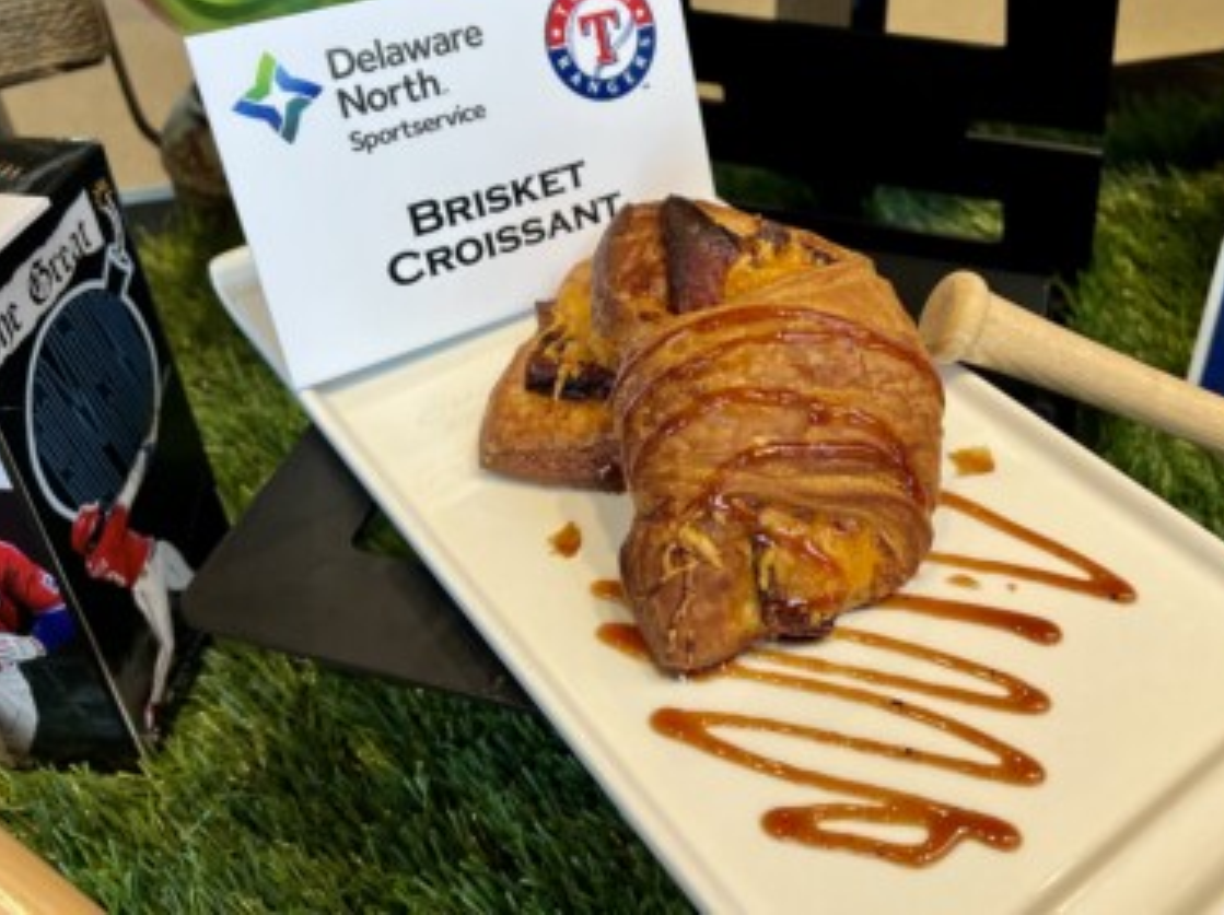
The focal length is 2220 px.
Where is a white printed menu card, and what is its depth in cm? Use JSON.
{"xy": [451, 149], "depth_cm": 65.0}
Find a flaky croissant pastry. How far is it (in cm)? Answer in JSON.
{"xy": [753, 427], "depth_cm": 54.9}
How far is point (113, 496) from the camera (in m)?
0.635
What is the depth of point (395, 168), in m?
0.643
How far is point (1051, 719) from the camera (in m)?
0.542
